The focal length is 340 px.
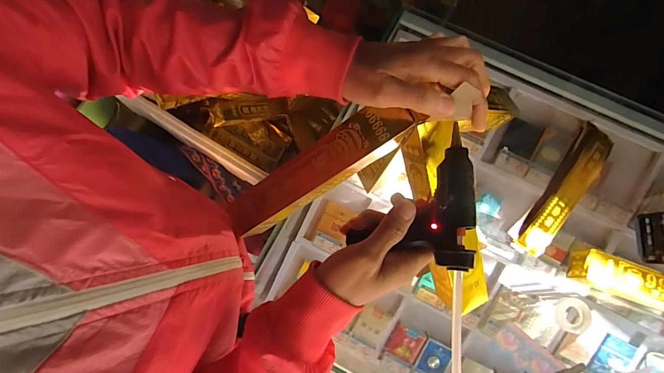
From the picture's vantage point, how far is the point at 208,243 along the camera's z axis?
283 millimetres

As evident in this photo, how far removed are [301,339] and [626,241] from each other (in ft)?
2.051

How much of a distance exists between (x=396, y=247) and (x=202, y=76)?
9.18 inches

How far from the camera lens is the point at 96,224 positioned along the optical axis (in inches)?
7.83

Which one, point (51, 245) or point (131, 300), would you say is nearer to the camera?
point (51, 245)

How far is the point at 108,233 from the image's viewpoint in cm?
20.3

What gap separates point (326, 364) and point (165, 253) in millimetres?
159

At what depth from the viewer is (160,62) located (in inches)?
11.98

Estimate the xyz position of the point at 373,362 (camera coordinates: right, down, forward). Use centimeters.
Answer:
(7.6, 32.5, 62.7)

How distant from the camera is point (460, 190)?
277 mm

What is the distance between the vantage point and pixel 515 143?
0.610 meters

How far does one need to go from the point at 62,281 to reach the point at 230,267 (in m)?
0.135

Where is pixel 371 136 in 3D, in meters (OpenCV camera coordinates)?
(0.038, -0.048, 0.322)

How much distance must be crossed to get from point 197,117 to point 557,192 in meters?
0.996

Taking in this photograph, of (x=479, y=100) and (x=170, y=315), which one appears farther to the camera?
(x=479, y=100)

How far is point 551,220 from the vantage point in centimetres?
50.1

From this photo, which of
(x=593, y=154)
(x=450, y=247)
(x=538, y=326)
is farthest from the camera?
(x=538, y=326)

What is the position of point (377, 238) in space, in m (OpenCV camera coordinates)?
(0.036, 0.041, 0.270)

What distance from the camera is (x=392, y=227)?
275 millimetres

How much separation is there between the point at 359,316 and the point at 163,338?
1.553 ft

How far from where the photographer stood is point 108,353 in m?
0.186

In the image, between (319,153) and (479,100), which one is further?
(319,153)

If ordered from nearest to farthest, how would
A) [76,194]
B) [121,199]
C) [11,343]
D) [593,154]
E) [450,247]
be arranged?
[11,343]
[76,194]
[121,199]
[450,247]
[593,154]
